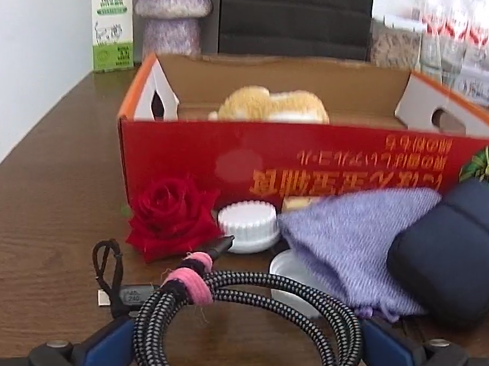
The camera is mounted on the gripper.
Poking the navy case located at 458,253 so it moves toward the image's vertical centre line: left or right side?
Right

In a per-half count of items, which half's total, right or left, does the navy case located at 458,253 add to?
Right

